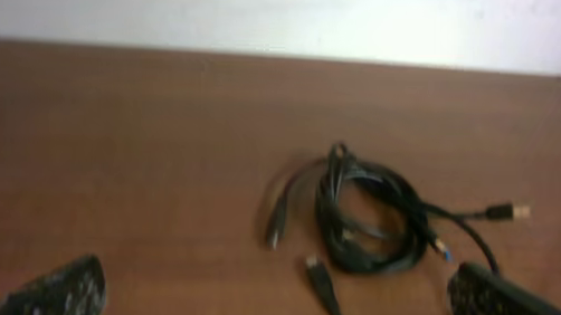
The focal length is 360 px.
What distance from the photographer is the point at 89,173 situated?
362 millimetres

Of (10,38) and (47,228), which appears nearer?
(47,228)

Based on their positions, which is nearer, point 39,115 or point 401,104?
point 39,115

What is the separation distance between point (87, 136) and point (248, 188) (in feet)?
0.64

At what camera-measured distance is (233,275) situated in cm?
29.1

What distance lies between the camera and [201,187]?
36.2cm

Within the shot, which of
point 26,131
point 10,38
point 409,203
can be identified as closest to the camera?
point 409,203

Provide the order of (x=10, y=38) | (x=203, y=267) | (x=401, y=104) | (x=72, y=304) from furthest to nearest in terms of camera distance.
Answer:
(x=10, y=38)
(x=401, y=104)
(x=203, y=267)
(x=72, y=304)

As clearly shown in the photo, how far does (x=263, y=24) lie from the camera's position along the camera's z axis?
0.58m

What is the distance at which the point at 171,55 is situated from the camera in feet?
1.90

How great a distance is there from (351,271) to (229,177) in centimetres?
15.5

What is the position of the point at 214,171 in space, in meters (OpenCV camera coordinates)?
(-0.069, 0.014, 0.381)

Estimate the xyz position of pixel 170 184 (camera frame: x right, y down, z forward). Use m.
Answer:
(-0.109, 0.027, 0.360)

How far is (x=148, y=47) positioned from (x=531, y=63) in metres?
0.69

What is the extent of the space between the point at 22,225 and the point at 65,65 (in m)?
0.30

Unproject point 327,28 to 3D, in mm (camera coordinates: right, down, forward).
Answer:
(79, -214, 596)

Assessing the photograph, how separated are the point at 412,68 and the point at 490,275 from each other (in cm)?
61.2

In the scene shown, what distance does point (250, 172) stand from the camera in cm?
38.7

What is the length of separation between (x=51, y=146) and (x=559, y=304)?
0.50m

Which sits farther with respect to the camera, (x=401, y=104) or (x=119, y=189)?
(x=401, y=104)

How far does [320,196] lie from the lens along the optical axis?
1.093 ft

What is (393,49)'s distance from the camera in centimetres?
62.6

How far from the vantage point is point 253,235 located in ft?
1.06
